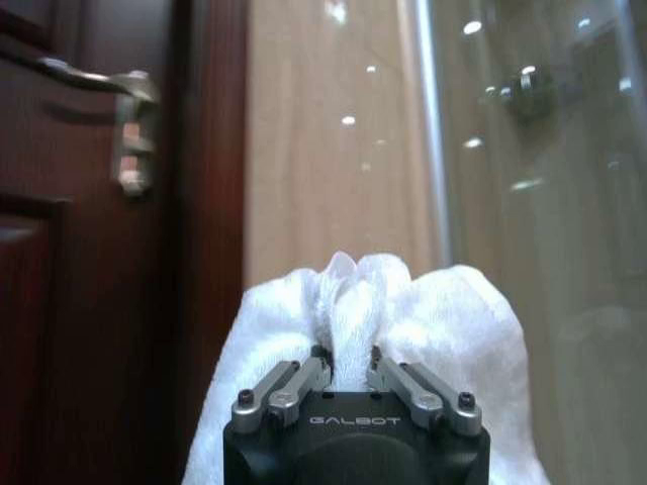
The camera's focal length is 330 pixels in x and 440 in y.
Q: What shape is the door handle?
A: a long, slightly curved lever
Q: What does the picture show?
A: A robot gripper holds a white cloth in front of a shiny glass panel, with a dark reddish-brown door on the left.
Q: Looking at this photo, is pixel (x=388, y=26) or the towel seen at (x=403, y=313) farther from where the picture was taken?
A: That would be pixel (x=388, y=26).
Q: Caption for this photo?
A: Gripper holding a white cloth near glass
